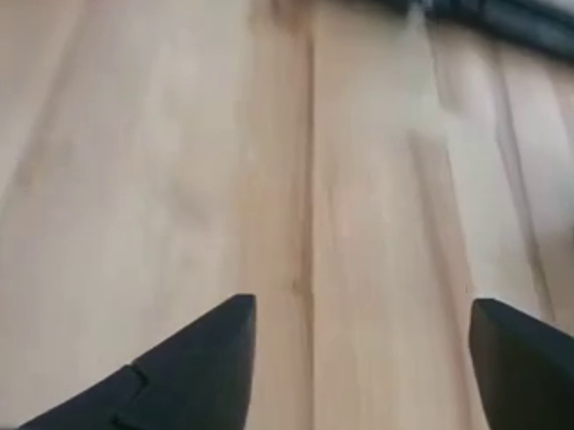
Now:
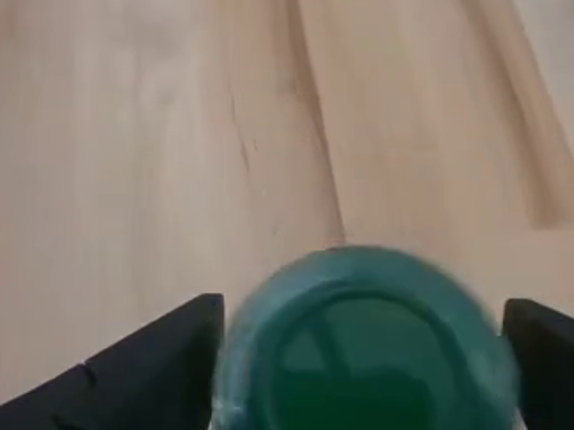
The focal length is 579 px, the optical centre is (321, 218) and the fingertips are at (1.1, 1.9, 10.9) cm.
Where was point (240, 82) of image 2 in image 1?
[253, 270]
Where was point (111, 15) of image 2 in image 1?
[157, 174]
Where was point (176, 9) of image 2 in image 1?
[213, 189]
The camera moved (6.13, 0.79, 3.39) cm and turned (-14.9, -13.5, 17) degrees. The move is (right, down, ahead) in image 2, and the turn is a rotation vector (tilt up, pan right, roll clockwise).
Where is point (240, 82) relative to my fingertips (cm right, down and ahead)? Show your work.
Match in image 1: (253, 270)
Lens distortion: small
Without the rotation = (253, 270) rotated by (14.9, 13.5, -17) degrees = (385, 117)
Parallax in x = 385 - 240 = 145 px
Pixels from centre = 385 - 321 = 64 px
Depth = (focal length * move right - pixels from centre * move ahead) / parallax = (579 * 6.13 - 64 * 3.39) / 145 = (3549.27 - 216.96) / 145 = 3332.31 / 145 = 23.0 cm
Right of the camera = (x - centre x) * depth / focal length = (240 - 321) * 23.0 / 579 = -3.2 cm
Down from the camera = (y - centre y) * depth / focal length = (82 - 218) * 23.0 / 579 = -5.4 cm
Offset = (right, down, depth) - fingertips = (-3.2, -5.4, 23.0) - (1.1, 1.9, 10.9) = (-4.3, -7.3, 12.1) cm
Between the fingers? no
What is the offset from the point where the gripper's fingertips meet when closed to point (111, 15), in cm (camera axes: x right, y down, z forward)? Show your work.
Match in image 1: (157, 174)
Lens distortion: small
Without the rotation = (157, 174) rotated by (14.9, 13.5, -17) degrees = (264, 54)
Parallax in x = 264 - 111 = 153 px
Pixels from centre = 264 - 321 = -57 px
Depth = (focal length * move right - pixels from centre * move ahead) / parallax = (579 * 6.13 - (-57) * 3.39) / 153 = (3549.27 - (-193.23)) / 153 = 3742.5 / 153 = 24.5 cm
Right of the camera = (x - centre x) * depth / focal length = (111 - 321) * 24.5 / 579 = -8.9 cm
Down from the camera = (y - centre y) * depth / focal length = (15 - 218) * 24.5 / 579 = -8.6 cm
Offset = (right, down, depth) - fingertips = (-8.9, -8.6, 24.5) - (1.1, 1.9, 10.9) = (-10.0, -10.5, 13.6) cm
Between the fingers? no
